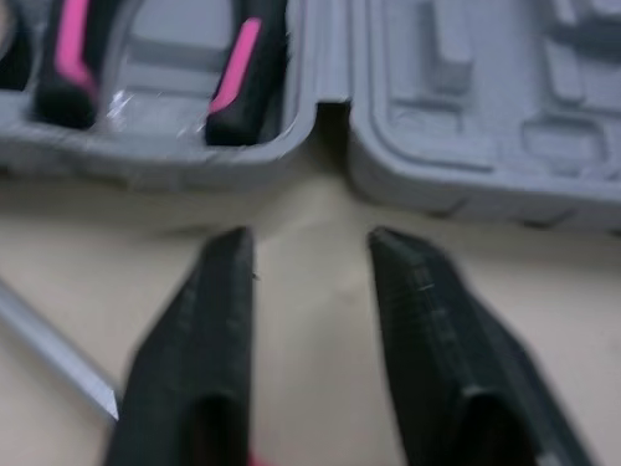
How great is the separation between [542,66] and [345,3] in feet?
0.184

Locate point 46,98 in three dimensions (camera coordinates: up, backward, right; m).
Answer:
(0.029, -0.103, -0.057)

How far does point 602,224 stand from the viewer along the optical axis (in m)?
0.124

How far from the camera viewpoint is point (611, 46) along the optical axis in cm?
14.2

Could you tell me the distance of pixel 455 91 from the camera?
0.125 meters

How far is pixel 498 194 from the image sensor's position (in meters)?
0.111

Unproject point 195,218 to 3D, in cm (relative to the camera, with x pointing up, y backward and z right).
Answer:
(0.3, -10.9, -2.6)

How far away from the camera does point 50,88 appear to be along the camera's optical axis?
10.2cm

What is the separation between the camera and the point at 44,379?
0.302ft

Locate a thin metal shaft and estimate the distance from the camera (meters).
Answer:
[11,326], 0.094 meters

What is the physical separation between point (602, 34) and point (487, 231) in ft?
0.211

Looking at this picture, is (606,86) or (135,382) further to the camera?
(606,86)

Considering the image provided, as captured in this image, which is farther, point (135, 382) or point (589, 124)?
point (589, 124)

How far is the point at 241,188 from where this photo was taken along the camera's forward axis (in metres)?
0.111

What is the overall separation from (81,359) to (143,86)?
6.6 centimetres

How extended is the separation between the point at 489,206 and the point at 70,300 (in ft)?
0.315

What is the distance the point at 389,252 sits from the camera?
0.084 m

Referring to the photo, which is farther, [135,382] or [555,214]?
[555,214]
